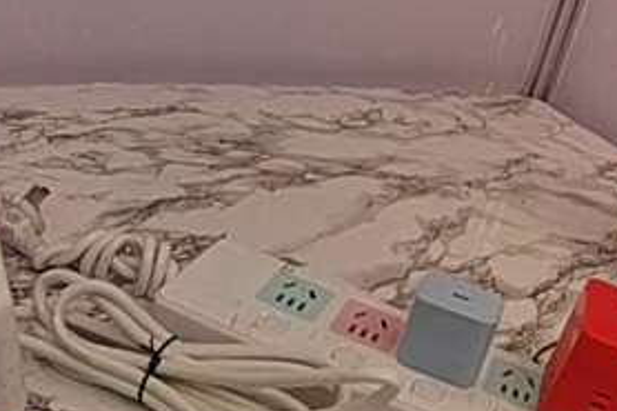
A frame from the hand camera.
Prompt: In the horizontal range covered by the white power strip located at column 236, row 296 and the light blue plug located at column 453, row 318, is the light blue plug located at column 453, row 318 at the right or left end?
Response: right

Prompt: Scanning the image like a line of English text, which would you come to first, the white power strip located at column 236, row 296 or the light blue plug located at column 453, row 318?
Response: the white power strip

